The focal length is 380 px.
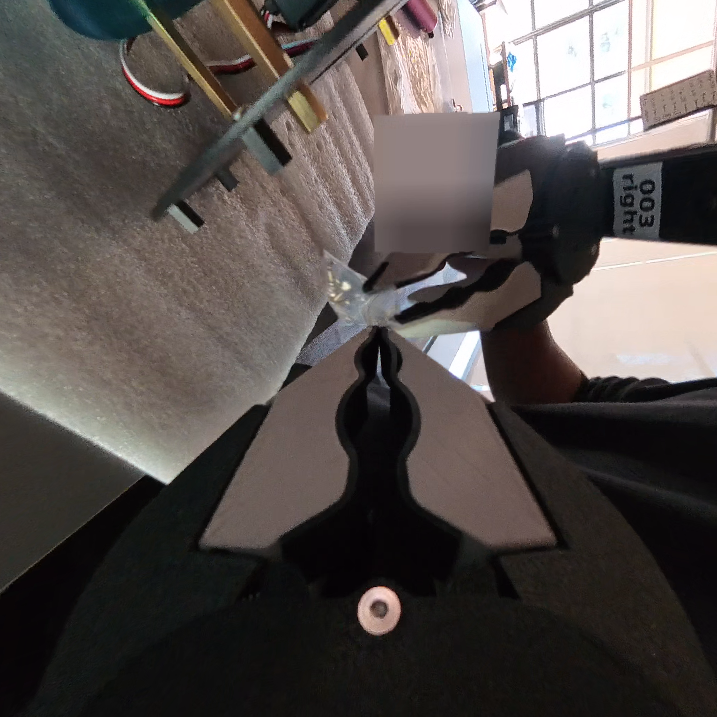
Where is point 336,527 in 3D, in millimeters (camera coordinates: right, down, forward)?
(-4, 31, 69)

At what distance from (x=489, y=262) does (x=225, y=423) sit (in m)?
0.166

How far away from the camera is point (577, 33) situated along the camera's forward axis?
15.517 ft

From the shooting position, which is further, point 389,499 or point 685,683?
point 389,499

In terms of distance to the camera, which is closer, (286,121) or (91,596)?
(91,596)

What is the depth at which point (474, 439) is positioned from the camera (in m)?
0.083

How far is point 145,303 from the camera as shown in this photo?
13.9 centimetres

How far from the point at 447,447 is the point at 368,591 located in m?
0.033

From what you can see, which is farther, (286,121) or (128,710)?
(286,121)

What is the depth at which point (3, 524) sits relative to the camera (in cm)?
10.8

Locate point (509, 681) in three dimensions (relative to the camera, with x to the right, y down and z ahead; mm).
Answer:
(18, 39, 43)

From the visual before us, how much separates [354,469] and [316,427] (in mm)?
16

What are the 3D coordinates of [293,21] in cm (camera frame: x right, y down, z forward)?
(-1.8, -9.6, 11.1)

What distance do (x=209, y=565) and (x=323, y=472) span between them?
2.5 centimetres

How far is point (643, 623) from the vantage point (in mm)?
50

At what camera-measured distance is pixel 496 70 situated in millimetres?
3351

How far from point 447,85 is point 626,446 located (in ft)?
1.487

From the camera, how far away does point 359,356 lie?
115 millimetres

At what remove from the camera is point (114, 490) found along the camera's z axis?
13.1cm

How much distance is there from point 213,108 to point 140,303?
9.4cm

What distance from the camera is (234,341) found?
0.171 meters
